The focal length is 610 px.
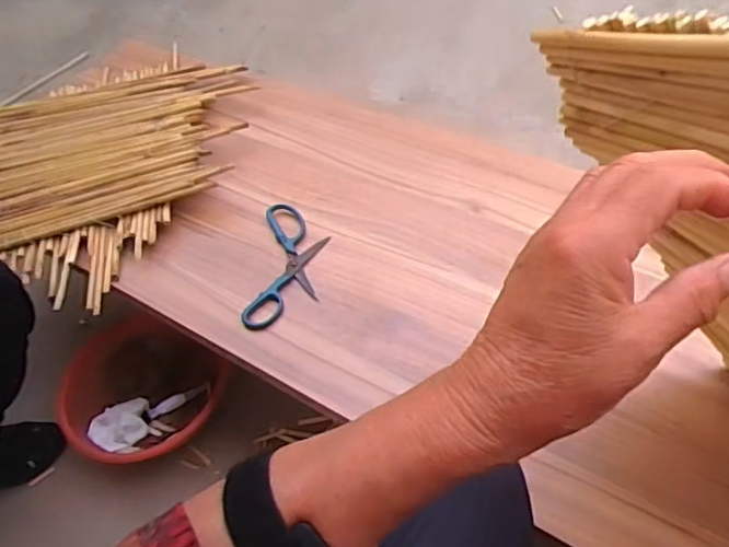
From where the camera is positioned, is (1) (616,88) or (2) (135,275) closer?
(1) (616,88)

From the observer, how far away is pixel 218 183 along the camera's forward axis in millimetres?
900

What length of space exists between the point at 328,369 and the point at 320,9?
4.355 ft

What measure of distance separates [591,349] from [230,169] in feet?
2.485

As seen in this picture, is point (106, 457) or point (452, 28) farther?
point (452, 28)

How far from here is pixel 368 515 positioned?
23.6 centimetres

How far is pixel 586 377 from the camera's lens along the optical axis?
21.3cm

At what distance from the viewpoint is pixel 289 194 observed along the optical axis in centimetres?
88.9

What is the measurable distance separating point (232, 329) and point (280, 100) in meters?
0.446

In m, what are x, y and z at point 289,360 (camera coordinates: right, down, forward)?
(-0.088, 0.103, 0.720)

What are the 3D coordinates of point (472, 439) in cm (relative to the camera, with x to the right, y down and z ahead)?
(4.0, 6.2, 22.7)

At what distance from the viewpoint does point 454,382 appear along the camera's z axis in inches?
9.50

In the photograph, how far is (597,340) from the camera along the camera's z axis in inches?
8.30

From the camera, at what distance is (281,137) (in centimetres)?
96.8

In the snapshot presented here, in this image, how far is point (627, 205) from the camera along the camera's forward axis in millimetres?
218

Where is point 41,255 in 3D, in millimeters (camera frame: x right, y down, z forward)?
(-445, -25, 838)

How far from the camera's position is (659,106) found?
36.9 cm

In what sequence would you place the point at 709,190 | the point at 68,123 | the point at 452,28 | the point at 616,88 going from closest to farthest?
1. the point at 709,190
2. the point at 616,88
3. the point at 68,123
4. the point at 452,28

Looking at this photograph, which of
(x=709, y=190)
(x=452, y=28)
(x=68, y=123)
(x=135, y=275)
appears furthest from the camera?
(x=452, y=28)

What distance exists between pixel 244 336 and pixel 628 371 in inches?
23.01

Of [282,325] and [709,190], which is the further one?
[282,325]

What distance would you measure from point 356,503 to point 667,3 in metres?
1.610

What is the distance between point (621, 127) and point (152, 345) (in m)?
0.880
